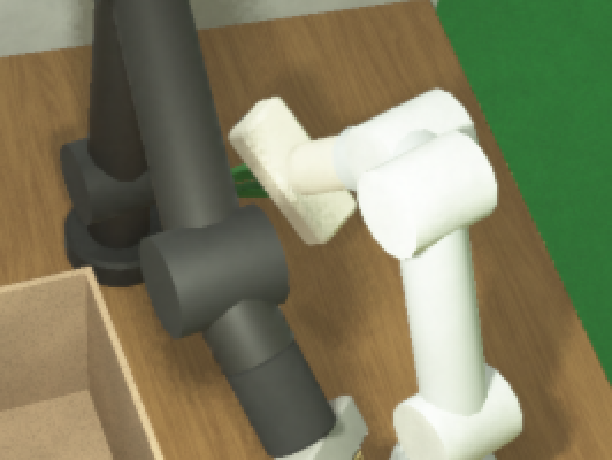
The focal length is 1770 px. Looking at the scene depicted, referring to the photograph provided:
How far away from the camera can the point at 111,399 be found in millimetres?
1472

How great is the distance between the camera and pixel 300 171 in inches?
59.58

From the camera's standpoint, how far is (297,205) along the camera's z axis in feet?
5.06

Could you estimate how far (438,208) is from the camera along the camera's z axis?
4.319ft

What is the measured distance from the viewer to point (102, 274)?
1.64 meters

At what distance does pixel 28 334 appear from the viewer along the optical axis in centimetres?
148.8
